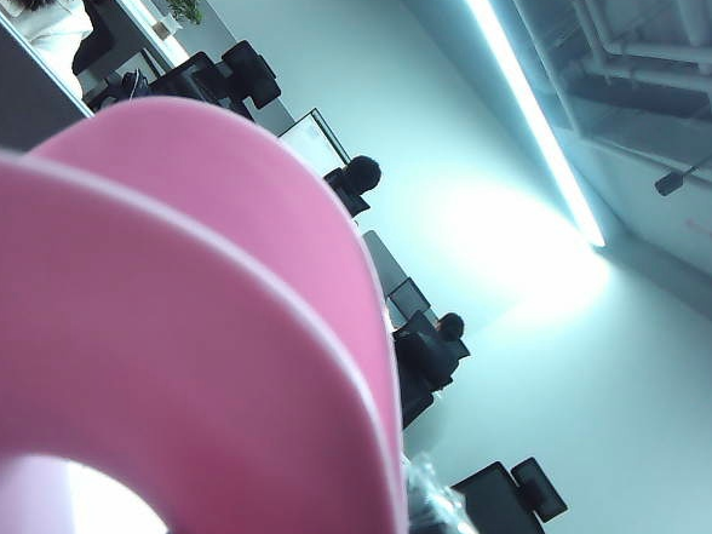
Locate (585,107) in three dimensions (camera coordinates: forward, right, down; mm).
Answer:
(3591, 1500, -1045)

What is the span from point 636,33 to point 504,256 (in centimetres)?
168.4

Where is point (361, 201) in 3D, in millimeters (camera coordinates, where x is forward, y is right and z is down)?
(3005, 30, -357)

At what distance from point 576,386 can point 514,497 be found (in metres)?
1.154

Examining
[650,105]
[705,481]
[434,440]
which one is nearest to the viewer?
[705,481]

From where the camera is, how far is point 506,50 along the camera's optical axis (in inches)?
137.81

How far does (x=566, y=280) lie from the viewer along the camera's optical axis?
4.058 metres

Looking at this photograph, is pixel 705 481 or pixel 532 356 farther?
pixel 532 356

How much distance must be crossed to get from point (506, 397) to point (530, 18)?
94.72 inches

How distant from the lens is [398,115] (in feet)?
12.658

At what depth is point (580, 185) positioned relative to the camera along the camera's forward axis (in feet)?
13.012

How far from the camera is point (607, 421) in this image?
319.6 cm

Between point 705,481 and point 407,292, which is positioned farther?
point 407,292

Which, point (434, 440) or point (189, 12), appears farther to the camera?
point (434, 440)

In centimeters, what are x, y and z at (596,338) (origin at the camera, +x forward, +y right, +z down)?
(360.9, 158.6, 47.1)

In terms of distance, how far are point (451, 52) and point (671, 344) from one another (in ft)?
7.851

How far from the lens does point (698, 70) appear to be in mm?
2648

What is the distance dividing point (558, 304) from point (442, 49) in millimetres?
1988

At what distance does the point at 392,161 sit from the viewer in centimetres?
389.8

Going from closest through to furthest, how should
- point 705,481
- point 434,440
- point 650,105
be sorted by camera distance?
1. point 705,481
2. point 650,105
3. point 434,440

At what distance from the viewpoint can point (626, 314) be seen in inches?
142.62

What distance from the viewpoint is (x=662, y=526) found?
269.1 centimetres

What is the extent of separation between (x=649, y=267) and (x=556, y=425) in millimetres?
1328
